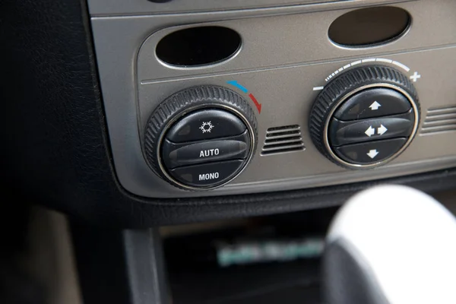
Prompt: Teleop here, how wide is the rotary knob at (201, 137) so I can set the jaws? (in cm)
Response: Approx. 5.2 centimetres

Prompt: What's the biggest dimension of the button with double arrow at (371, 129)? (in cm)
Response: Approx. 4.0 centimetres

Prompt: How much does the button with up arrow at (373, 104) measure along its longest side? (in cm)
Response: Approx. 3.4 centimetres

